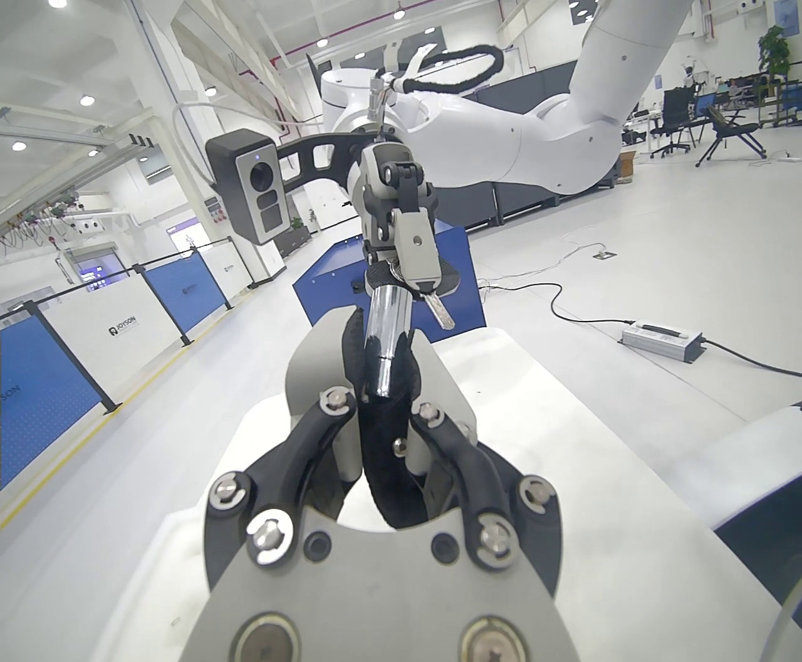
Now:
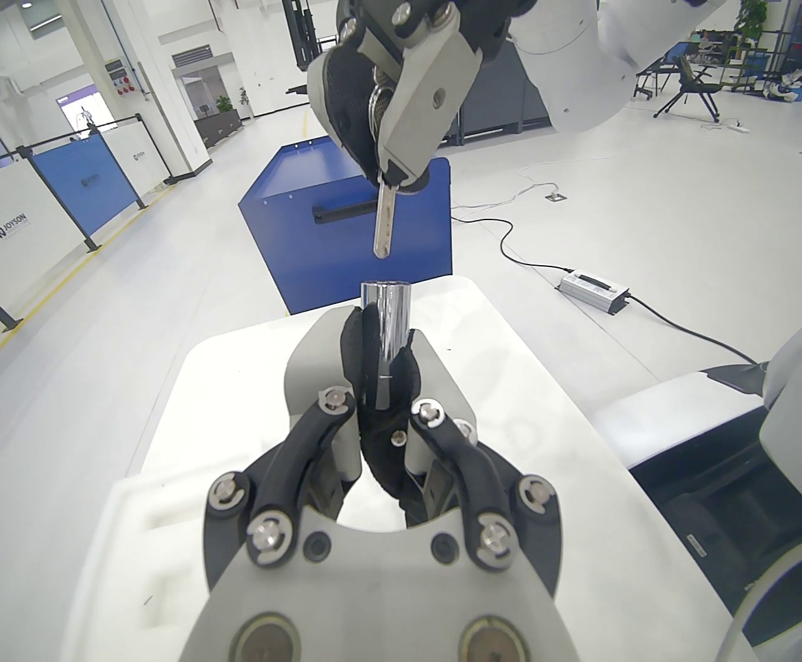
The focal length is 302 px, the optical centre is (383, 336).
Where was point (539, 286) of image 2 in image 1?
[599, 341]
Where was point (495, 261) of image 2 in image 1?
[547, 322]
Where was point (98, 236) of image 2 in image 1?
[192, 332]
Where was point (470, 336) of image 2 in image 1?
[500, 378]
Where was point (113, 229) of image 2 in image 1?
[205, 327]
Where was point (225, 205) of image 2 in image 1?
[295, 301]
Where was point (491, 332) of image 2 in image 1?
[522, 373]
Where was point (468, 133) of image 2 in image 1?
[507, 213]
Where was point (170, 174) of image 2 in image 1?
[253, 280]
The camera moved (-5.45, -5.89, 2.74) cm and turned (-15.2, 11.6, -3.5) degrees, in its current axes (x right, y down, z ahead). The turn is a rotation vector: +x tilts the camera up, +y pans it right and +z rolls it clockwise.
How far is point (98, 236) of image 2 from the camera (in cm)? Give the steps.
Match in image 1: (192, 332)
Lens distortion: too large to triangulate
Estimated depth ≈ 360.0 cm
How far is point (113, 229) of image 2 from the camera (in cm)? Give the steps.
Match in image 1: (205, 327)
Lens distortion: too large to triangulate
Estimated depth ≈ 378.5 cm
